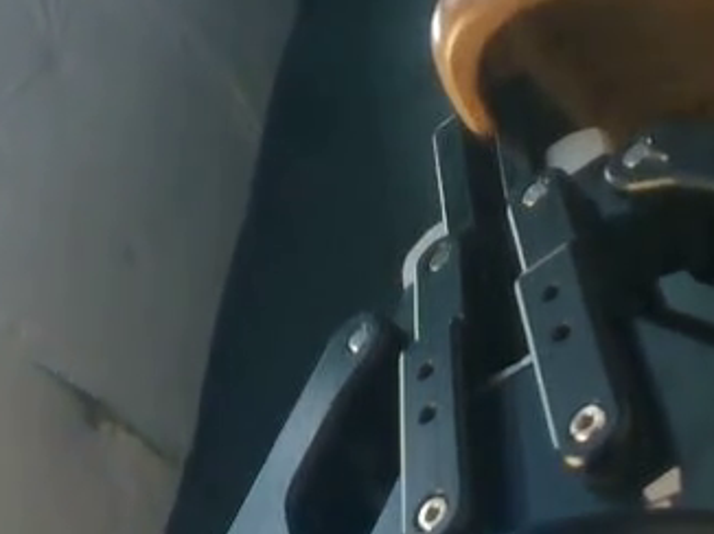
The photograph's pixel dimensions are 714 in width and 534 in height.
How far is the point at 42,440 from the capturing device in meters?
2.185

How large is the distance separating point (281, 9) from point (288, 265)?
0.977 m

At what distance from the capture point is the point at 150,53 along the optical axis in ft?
9.359

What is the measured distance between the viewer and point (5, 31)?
2537 mm

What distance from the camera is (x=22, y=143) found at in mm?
2440

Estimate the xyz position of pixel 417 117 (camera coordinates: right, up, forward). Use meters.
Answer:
(0.118, 0.293, 2.619)

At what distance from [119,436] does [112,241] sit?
39.9cm

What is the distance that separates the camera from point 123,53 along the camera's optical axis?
2786mm

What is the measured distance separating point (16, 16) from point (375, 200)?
772 mm

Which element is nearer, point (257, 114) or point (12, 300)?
point (12, 300)

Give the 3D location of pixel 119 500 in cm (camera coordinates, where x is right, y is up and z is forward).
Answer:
(-40.8, -40.0, 226.5)

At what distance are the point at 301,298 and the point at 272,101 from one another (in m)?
0.764

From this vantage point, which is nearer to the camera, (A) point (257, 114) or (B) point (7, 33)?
(B) point (7, 33)

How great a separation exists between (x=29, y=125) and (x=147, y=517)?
0.759 m

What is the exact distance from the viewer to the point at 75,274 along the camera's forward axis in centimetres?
240.5

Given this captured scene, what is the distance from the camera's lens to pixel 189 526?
230.3cm

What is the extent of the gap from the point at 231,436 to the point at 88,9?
0.966 m

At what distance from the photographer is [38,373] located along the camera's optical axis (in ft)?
7.341

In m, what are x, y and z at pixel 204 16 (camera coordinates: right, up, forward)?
(-0.348, 0.572, 3.074)

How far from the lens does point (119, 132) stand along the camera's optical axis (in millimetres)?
2670
